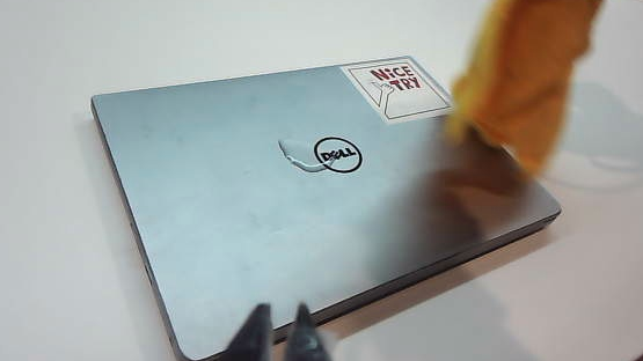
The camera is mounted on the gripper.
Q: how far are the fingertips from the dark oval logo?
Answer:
331 millimetres.
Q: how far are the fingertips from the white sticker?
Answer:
436 millimetres.
